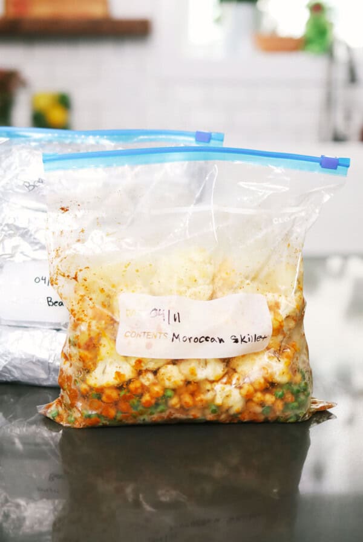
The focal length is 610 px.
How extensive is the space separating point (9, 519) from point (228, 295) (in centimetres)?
26

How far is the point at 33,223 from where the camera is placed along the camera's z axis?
0.64 meters

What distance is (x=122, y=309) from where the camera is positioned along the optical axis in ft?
1.73

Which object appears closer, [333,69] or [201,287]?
[201,287]

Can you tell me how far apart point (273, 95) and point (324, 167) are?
2516 mm

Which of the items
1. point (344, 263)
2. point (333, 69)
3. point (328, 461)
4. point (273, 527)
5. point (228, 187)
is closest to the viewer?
point (273, 527)

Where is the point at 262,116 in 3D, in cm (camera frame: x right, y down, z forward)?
(39, -75, 296)

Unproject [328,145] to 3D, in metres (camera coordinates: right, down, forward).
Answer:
(0.68, -0.58, 2.80)

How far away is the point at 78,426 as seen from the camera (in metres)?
0.53

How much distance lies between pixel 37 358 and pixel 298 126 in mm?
2583

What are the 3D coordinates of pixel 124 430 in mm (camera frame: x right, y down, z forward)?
(-49, 138, 526)

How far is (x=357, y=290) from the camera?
40.7 inches

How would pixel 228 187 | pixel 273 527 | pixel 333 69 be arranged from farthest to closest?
pixel 333 69
pixel 228 187
pixel 273 527

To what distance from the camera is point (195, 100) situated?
2.95m

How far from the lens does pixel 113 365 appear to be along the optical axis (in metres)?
0.52

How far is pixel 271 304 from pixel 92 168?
0.66ft

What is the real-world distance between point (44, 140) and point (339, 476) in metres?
0.46

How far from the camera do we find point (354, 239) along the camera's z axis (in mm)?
1763

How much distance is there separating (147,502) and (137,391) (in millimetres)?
127

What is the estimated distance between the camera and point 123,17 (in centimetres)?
289

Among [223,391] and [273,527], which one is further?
[223,391]

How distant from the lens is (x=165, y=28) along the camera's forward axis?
2.95 metres
